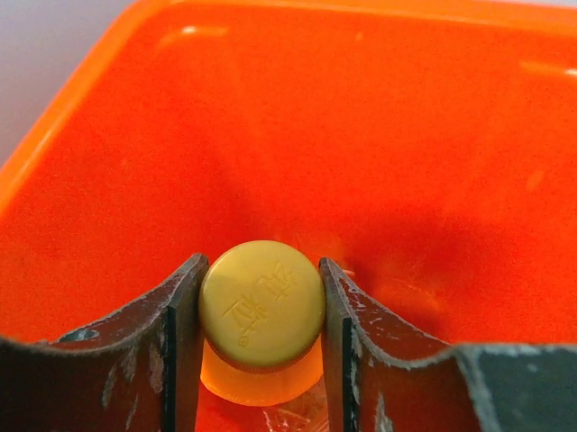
I want to know how far the bottle at pixel (259, 382) is from the camera.
Answer: 5.1 inches
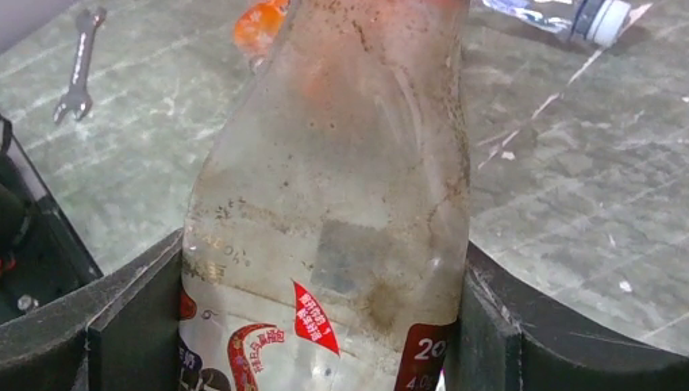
I want to know how far the spot at (650, 202) is from the camera.
Answer: 13.7 inches
